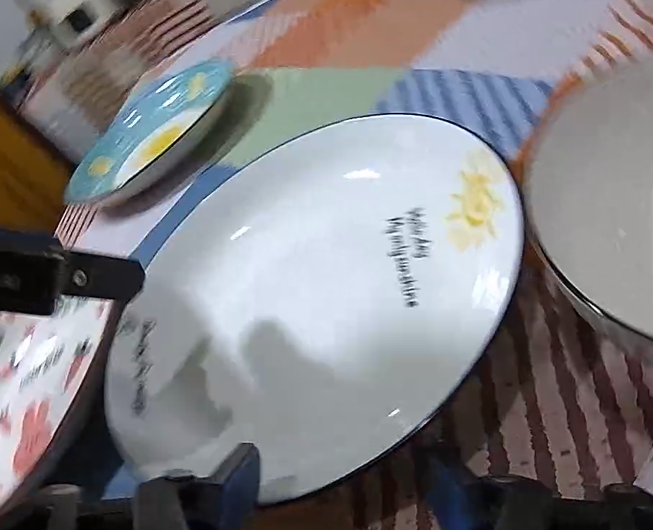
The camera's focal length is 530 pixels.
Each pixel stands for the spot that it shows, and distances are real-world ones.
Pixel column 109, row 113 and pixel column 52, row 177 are 0.923 meters apart.
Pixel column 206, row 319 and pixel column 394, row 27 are 0.304 meters apart.
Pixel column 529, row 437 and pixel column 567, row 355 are 0.033 meters apart.
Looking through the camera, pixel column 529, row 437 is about 0.157 meters away.
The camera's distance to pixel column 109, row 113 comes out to 1.571 meters.
